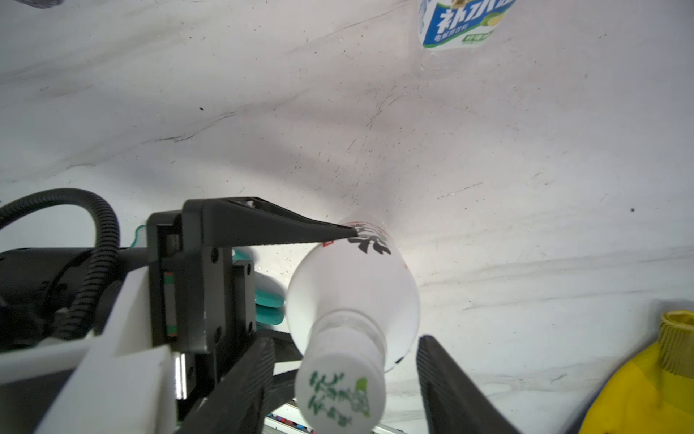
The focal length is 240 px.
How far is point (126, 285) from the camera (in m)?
0.10
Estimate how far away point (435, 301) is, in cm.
30.8
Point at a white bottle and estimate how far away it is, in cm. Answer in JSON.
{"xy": [352, 296], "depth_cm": 11.1}
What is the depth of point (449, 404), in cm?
7.1
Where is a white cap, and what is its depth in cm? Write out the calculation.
Location: (341, 382)
Edges: (296, 379), (384, 379)
Size in the image = 384 - 296 = 88 px
Physical size ≈ 2.9 cm
Depth = focal length × physical size / size in the image = 240 × 2.9 / 88 = 7.9 cm
